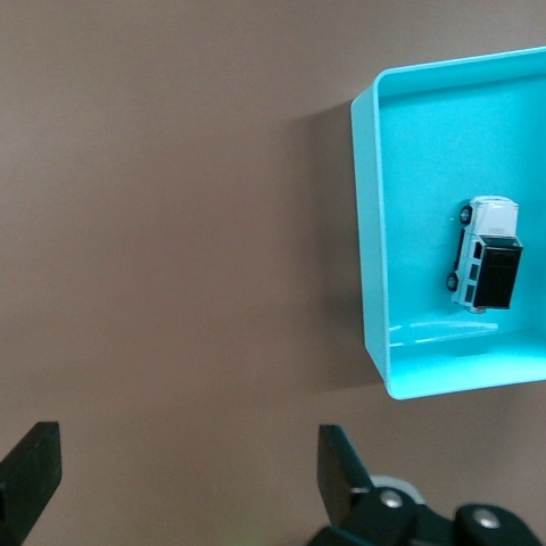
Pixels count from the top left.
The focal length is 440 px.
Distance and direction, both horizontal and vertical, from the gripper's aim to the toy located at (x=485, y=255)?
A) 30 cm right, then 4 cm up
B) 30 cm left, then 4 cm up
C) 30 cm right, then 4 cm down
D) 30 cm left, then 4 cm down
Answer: A
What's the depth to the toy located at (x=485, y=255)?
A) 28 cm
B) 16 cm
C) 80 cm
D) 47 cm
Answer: D
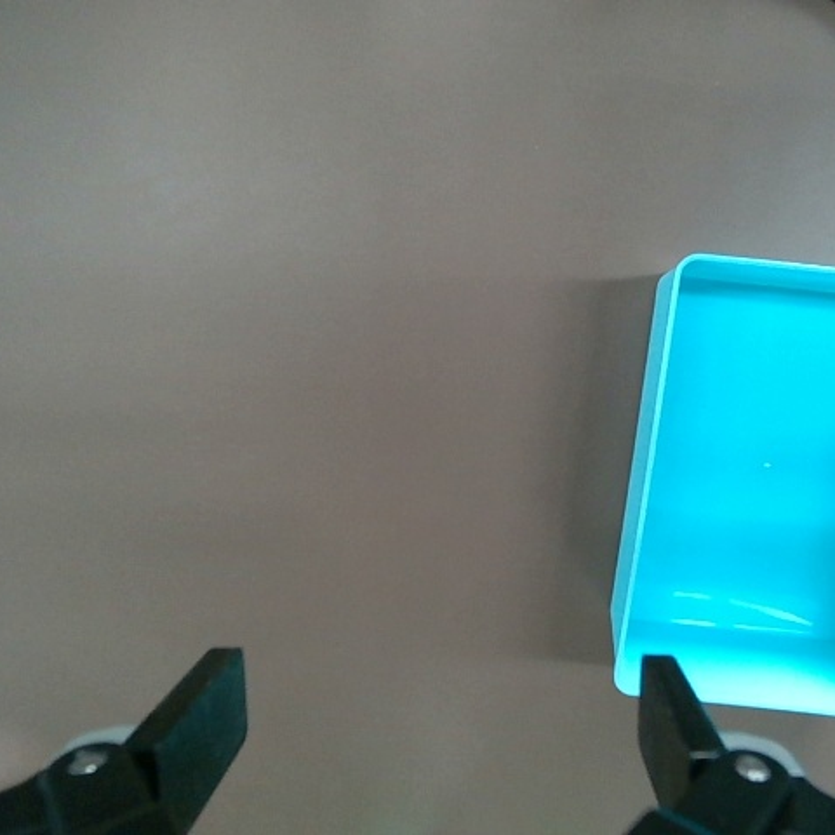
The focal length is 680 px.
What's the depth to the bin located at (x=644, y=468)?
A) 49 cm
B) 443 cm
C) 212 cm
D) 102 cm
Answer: A
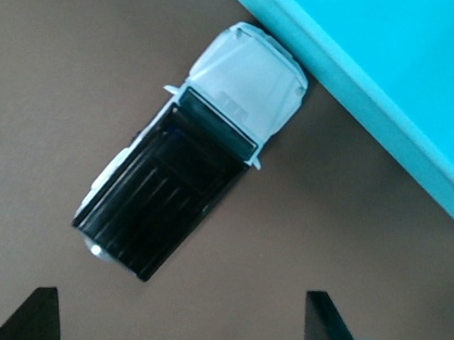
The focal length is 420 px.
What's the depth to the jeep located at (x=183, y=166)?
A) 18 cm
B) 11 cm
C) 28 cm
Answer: A
